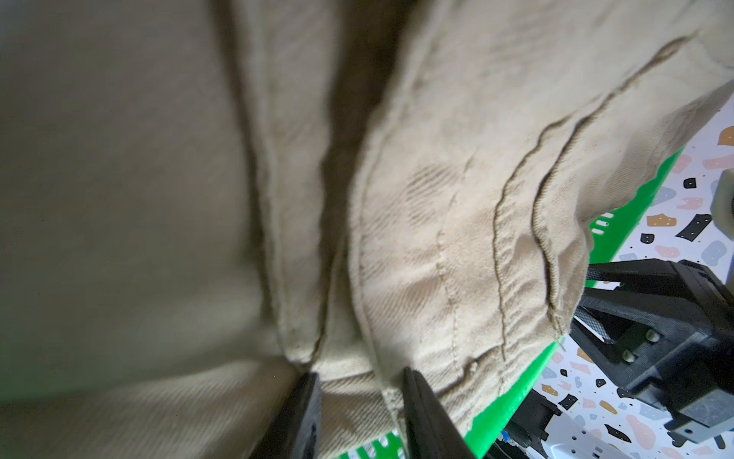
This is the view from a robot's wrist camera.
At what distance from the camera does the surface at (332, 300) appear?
about 8.1 cm

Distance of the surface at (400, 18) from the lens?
about 4.3 cm

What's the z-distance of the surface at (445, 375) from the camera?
about 10.9 cm

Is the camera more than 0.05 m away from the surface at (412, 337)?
yes

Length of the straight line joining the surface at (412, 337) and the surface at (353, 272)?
about 3.6 cm

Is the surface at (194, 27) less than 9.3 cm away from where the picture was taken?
yes

